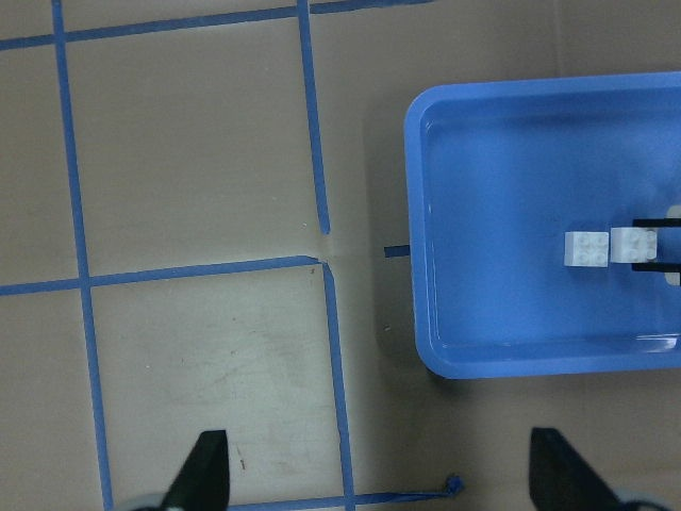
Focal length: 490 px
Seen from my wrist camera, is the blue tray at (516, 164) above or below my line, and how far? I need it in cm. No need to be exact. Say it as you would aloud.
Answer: up by eleven centimetres
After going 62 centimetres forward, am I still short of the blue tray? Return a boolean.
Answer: false
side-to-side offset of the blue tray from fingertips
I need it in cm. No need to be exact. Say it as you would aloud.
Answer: right by fifteen centimetres
